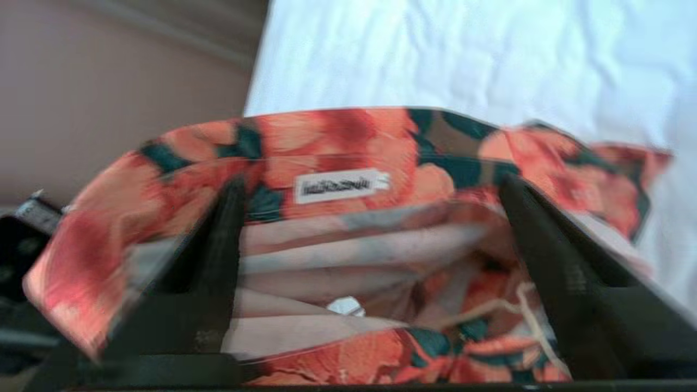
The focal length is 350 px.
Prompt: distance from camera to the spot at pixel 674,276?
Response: Approx. 324mm.

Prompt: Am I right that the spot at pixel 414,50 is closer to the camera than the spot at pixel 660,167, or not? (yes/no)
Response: No.

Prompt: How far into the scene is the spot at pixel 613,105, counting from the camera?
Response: Approx. 371mm.

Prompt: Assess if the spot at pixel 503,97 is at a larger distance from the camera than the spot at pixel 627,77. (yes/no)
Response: Yes.

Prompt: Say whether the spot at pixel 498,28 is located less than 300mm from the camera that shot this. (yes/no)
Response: No.

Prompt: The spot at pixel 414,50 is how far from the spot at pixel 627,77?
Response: Approx. 282mm.

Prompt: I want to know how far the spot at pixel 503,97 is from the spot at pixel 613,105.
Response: Approx. 118mm.

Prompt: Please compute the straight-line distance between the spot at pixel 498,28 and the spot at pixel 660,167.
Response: Approx. 255mm.

